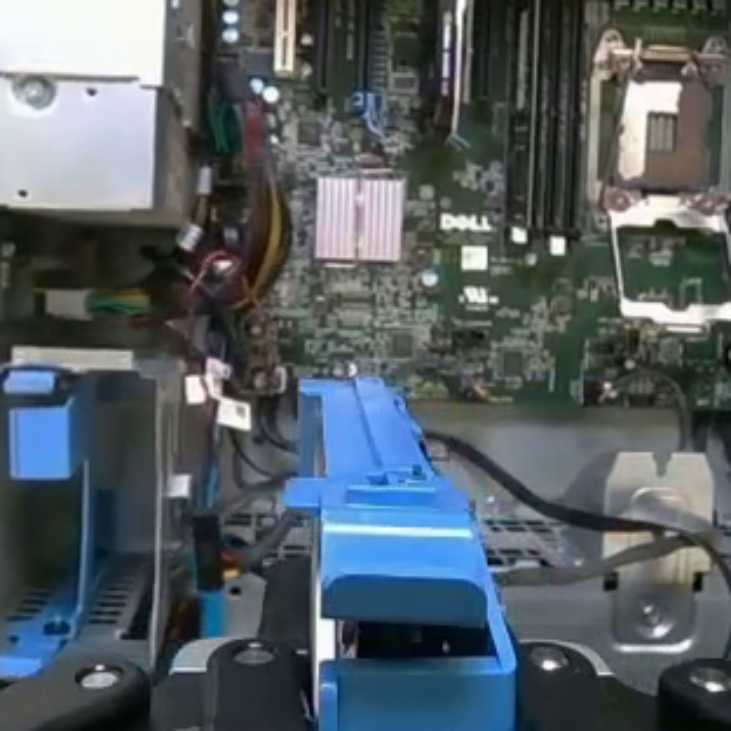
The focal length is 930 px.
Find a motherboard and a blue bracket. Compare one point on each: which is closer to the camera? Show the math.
Motherboard: at (530, 69), depth: about 47.9 cm
Blue bracket: at (418, 729), depth: about 10.6 cm
Comparison: 10.6 < 47.9
Closer: blue bracket
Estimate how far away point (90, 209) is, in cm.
33.8
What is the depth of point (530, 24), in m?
0.48
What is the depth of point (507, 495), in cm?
49.7
